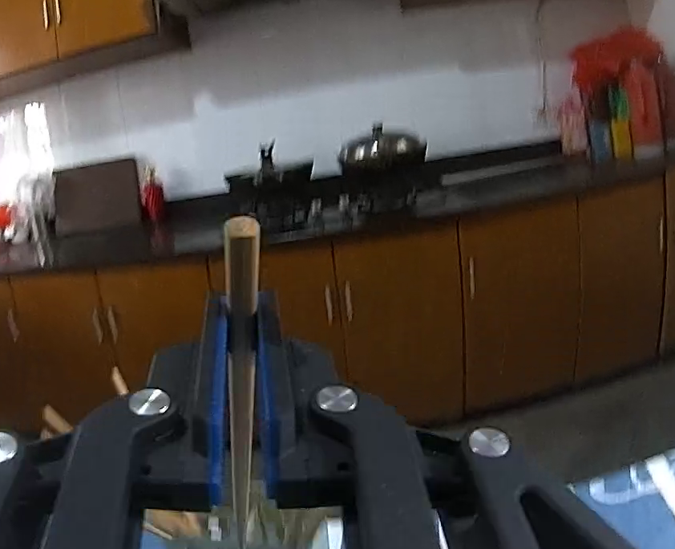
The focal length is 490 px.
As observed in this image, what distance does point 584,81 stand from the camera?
1.77m

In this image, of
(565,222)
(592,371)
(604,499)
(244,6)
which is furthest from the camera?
(244,6)

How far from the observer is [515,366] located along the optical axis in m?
1.58

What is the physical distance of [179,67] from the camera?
1.82m

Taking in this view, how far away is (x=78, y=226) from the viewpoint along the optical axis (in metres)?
1.91

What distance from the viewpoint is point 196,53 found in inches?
71.24

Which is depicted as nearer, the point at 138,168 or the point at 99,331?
the point at 99,331

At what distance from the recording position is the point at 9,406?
1623 mm

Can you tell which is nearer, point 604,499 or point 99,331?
point 604,499

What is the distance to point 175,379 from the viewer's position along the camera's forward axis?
89mm

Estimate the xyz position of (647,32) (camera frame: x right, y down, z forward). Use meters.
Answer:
(1.461, -0.960, 1.700)

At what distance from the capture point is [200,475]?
66 mm

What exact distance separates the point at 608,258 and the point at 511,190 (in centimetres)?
42.3

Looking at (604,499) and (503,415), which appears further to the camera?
(503,415)

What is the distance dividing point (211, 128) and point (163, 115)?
0.22 metres

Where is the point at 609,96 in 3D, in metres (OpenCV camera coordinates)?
(1.175, -0.661, 1.742)

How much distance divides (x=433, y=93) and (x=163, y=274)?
4.114 ft

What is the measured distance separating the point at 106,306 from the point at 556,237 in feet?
4.81

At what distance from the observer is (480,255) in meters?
1.47

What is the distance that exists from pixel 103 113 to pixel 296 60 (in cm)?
87.2

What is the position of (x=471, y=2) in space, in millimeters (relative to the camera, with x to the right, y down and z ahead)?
(601, -1068, 1756)

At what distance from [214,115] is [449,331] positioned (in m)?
1.23

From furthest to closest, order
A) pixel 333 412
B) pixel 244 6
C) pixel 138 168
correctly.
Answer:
pixel 138 168
pixel 244 6
pixel 333 412
